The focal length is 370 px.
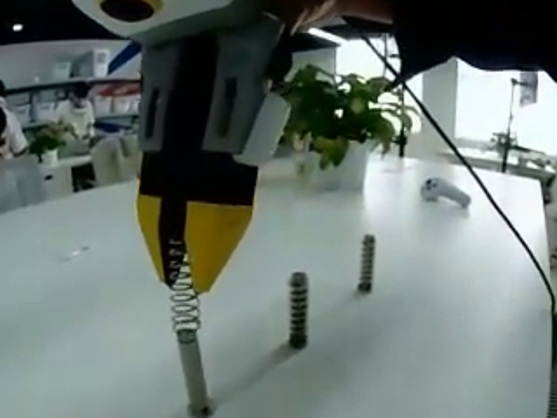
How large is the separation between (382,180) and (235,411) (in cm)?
103.0

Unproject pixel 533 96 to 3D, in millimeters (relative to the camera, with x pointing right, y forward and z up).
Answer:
(2176, 2600, 1100)

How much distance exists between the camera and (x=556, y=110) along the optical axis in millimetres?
3542

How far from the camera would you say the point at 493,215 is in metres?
0.714

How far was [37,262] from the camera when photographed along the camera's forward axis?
18.60 inches

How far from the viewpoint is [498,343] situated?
0.251 metres

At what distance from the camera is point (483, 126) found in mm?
4344

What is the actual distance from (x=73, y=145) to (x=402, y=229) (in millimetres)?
3611

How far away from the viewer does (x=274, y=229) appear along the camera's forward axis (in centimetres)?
59.0

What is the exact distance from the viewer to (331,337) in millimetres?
279

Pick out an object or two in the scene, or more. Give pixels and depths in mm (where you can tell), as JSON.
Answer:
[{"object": "spring", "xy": [185, 302]}, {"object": "pin", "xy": [195, 384], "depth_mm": 190}]

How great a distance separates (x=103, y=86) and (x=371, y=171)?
15.801ft

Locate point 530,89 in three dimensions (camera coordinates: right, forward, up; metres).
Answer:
(2.146, 2.605, 1.162)

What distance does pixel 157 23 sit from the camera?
14.6 centimetres

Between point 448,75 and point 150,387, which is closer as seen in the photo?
point 150,387

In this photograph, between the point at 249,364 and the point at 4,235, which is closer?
the point at 249,364

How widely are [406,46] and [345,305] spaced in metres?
0.230

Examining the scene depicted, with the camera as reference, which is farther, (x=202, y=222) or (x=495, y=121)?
(x=495, y=121)
